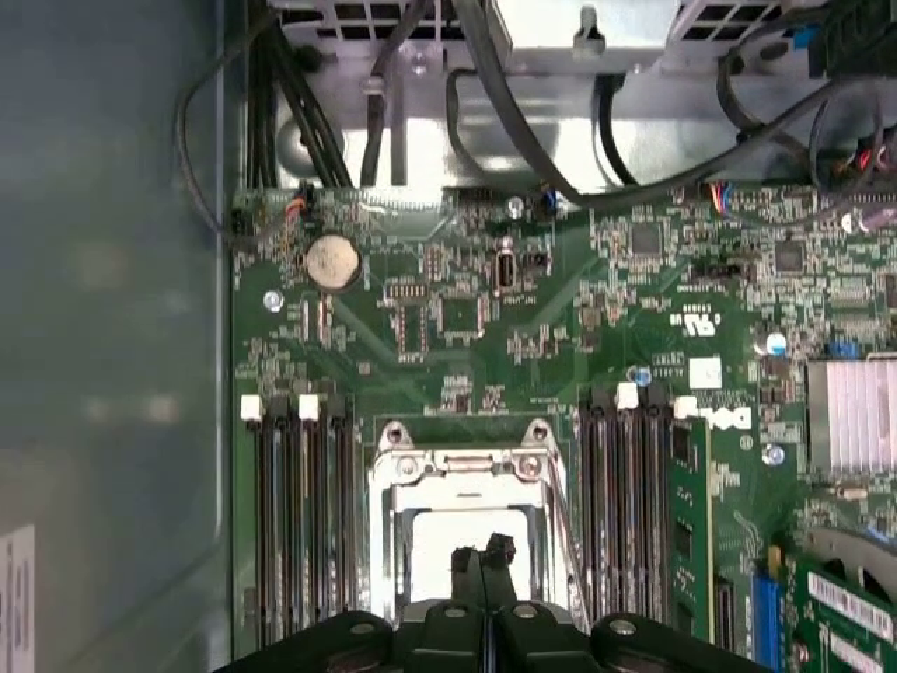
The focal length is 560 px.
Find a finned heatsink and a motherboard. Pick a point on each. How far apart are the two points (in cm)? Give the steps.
Finned heatsink: pixel (851, 396), depth ≈ 21.0 cm
Motherboard: pixel (646, 393), depth ≈ 20.3 cm
Difference in the image plane ≈ 8.1 cm
Depth difference = 21.0 - 20.3 = 0.7 cm
Straight-line distance = sqrt(difference in the image plane^2 + depth difference^2) = sqrt(8.1^2 + 0.7^2) = 8.1 cm
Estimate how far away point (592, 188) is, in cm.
23.2
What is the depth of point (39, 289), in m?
0.115
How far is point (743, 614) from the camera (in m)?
0.216
